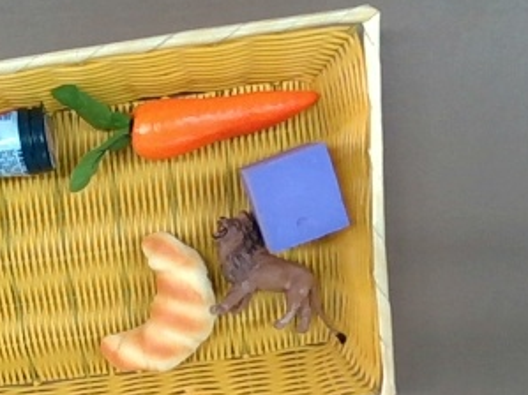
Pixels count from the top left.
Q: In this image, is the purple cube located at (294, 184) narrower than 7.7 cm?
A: Yes
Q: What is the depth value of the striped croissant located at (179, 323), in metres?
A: It's 0.526 m away.
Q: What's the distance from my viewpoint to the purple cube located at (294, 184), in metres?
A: 0.478 m.
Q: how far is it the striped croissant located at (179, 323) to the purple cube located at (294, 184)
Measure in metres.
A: Around 0.137 m, point to point.
